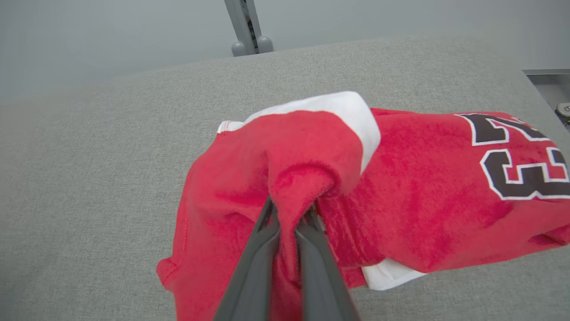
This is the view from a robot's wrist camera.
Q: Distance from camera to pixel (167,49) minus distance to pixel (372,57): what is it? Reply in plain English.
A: The extra depth of pixel (167,49) over pixel (372,57) is 292 mm.
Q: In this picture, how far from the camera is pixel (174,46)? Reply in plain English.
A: The camera's distance to pixel (174,46) comes out to 587 mm.
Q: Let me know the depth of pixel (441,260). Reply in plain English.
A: Seen from the camera, pixel (441,260) lies at a depth of 144 mm.
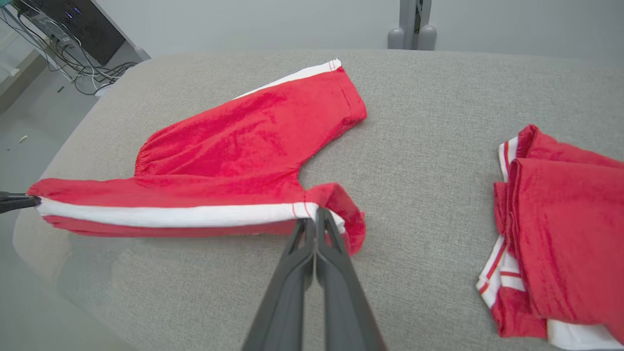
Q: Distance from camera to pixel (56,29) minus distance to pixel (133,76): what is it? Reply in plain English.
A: The extra depth of pixel (56,29) over pixel (133,76) is 618 mm.
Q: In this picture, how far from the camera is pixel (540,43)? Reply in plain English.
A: The camera's distance to pixel (540,43) comes out to 486 mm.
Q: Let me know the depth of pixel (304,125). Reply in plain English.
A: Seen from the camera, pixel (304,125) lies at a depth of 303 mm.
